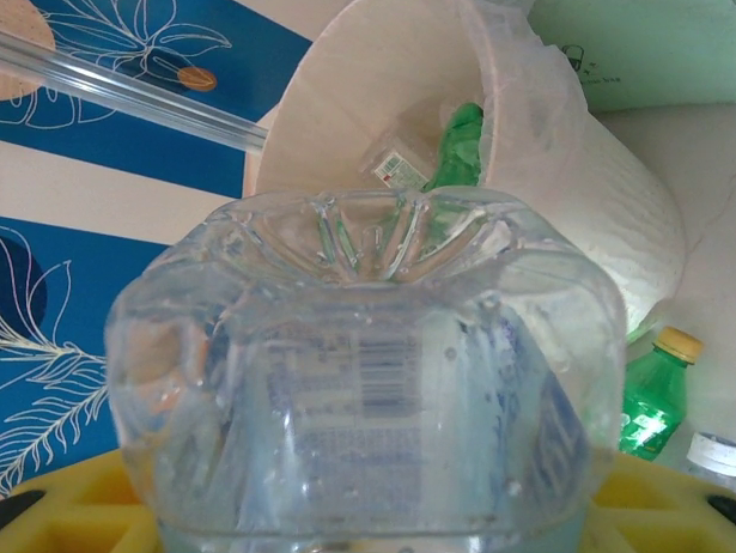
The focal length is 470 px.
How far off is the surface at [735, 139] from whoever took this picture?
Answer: That's 15.3 inches.
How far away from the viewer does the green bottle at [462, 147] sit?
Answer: 10.8 inches, roughly.
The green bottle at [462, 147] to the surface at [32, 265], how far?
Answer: They're about 25.3 inches apart.
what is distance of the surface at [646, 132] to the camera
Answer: Estimated at 17.5 inches.
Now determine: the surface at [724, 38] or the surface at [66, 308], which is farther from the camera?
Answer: I think the surface at [66, 308].
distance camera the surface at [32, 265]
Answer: That's 25.5 inches.
